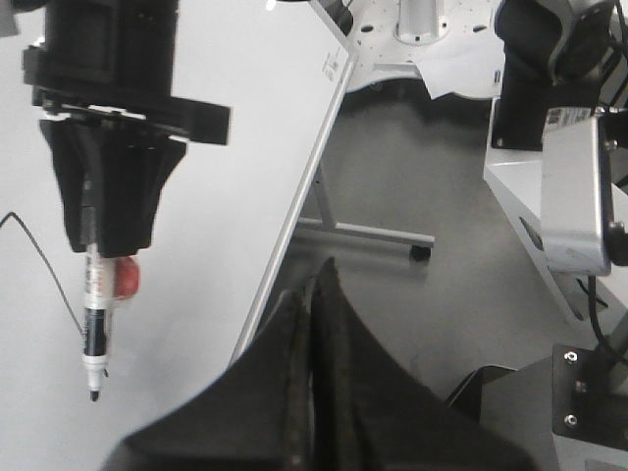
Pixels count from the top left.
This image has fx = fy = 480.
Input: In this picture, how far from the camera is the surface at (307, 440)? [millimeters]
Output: Approximately 69 mm
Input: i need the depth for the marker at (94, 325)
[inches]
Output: Approximately 10.2 in
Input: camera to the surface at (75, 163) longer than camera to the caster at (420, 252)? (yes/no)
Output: No
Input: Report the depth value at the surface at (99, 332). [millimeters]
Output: Approximately 261 mm
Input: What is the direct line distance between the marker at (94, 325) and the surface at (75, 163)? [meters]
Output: Approximately 0.086 m
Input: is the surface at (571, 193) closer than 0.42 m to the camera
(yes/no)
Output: Yes
